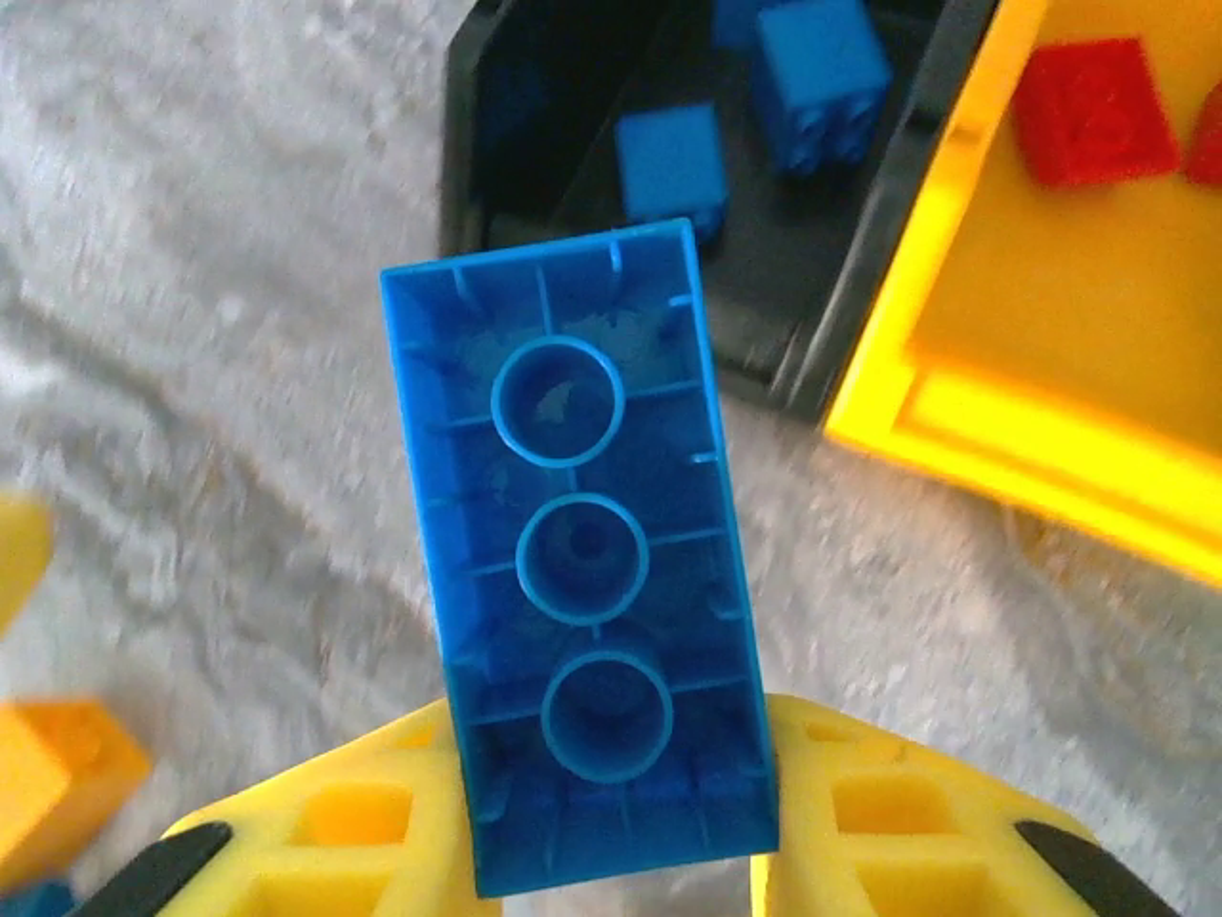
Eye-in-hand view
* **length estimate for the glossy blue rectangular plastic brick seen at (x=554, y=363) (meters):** 0.063
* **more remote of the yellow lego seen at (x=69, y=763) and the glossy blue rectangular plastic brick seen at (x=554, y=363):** yellow lego
